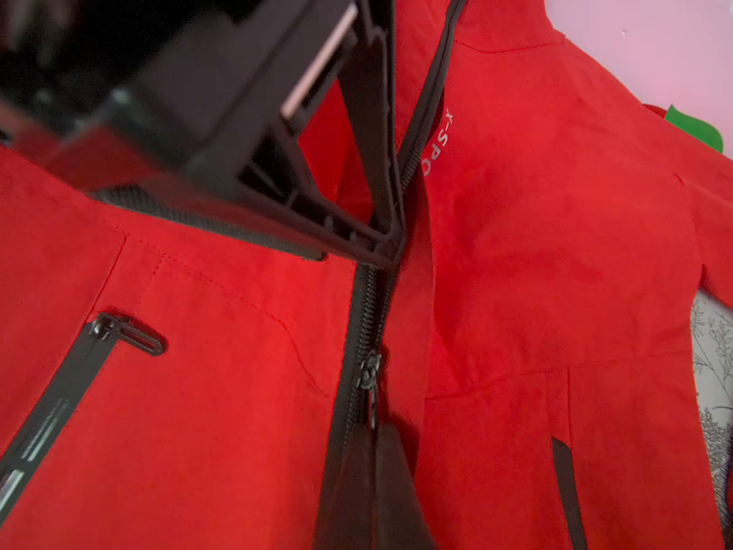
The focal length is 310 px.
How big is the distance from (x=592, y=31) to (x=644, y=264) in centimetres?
23.1

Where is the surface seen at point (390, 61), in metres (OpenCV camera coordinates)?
(0.006, -0.046, 0.071)

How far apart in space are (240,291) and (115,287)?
0.05 metres

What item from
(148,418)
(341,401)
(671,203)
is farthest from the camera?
(671,203)

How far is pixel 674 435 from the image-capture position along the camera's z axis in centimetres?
18.5

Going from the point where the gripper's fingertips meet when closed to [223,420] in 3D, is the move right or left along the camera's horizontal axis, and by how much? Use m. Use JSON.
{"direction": "left", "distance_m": 0.065}

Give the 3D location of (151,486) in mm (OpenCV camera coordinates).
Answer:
(-87, 80, 128)

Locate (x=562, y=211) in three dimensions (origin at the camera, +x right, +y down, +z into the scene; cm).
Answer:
(12.4, -3.7, 19.1)

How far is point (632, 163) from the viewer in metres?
0.22

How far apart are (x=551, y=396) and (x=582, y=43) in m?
0.32

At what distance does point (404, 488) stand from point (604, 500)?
183 millimetres

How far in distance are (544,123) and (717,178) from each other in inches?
6.88

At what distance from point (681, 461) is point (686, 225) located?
0.15 meters

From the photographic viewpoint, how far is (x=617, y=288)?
19.6 centimetres

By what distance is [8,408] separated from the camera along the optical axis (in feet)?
0.39

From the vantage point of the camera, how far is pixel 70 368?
129 millimetres

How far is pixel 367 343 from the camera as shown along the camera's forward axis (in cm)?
11.2

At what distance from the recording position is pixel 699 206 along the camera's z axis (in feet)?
0.75

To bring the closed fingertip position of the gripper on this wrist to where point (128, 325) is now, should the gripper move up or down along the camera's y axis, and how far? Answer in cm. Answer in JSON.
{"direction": "up", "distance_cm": 2.9}

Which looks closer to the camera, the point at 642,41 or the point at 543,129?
the point at 543,129

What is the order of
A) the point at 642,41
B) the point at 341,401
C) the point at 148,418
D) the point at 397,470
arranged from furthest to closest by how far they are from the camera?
the point at 642,41, the point at 148,418, the point at 341,401, the point at 397,470

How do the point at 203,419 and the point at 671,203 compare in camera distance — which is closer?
the point at 203,419

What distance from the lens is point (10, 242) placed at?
0.428 feet

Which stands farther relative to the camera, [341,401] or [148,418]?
[148,418]

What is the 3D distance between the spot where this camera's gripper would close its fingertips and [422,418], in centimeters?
2.0

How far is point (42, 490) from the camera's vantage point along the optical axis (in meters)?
0.12

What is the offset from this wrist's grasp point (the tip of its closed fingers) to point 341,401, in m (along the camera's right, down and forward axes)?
(-0.011, -0.009, 0.012)
